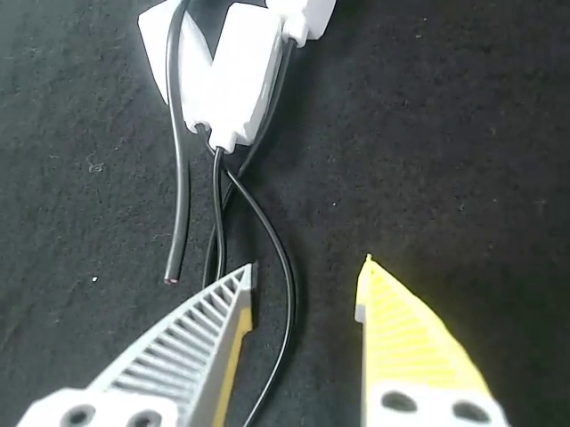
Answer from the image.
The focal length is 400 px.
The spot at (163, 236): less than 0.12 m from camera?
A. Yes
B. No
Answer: B
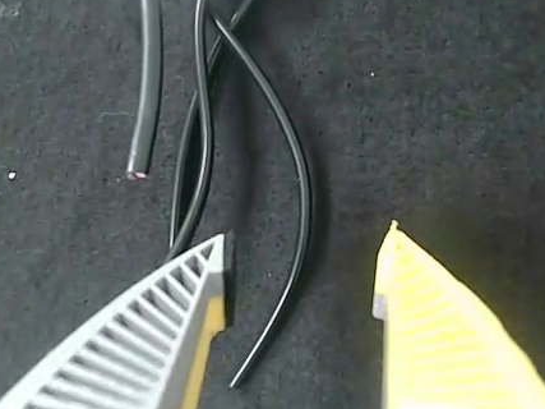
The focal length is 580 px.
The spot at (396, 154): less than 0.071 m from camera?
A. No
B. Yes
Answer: A
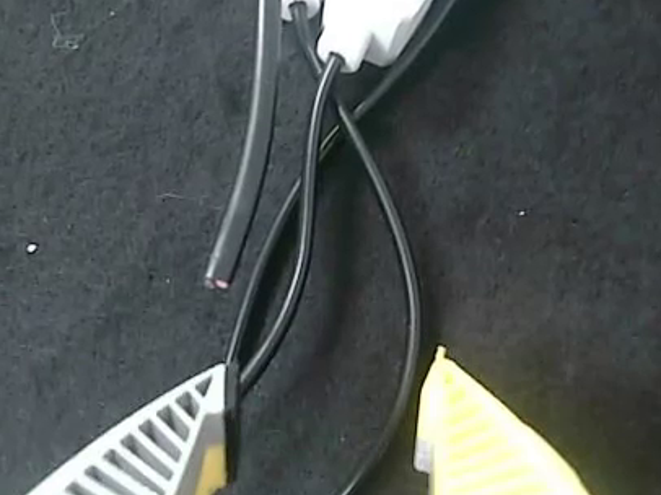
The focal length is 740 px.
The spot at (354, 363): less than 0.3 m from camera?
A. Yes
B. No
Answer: A
